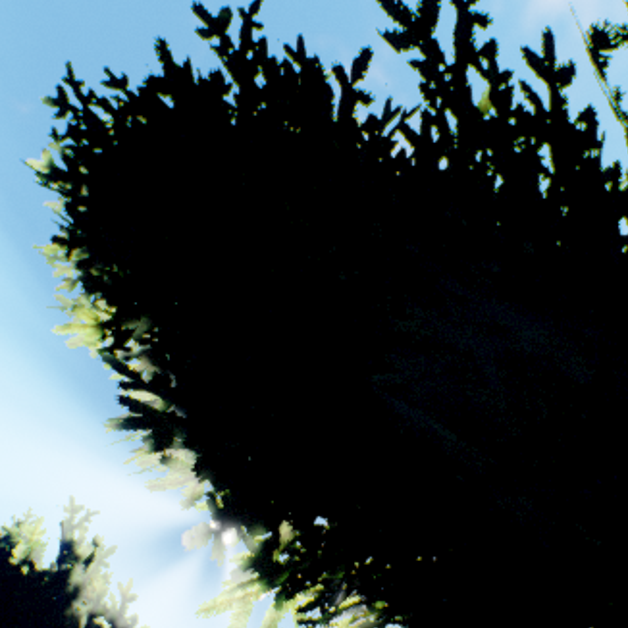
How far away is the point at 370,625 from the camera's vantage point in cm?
349

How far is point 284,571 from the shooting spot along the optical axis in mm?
3220

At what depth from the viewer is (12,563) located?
8.48 m

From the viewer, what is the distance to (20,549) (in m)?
8.96

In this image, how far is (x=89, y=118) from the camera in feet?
24.7

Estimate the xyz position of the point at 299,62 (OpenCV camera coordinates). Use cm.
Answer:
(-12, -234, 646)

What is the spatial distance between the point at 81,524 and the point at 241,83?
7.98 meters

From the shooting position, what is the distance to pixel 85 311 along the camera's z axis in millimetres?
5409

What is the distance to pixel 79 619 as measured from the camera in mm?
7825

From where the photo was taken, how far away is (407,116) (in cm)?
523

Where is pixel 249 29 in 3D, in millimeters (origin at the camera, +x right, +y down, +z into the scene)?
(-592, -2623, 6480)

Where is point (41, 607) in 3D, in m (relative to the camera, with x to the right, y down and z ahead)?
(-4.00, 4.31, 8.57)

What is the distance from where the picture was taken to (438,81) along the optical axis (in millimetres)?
3953
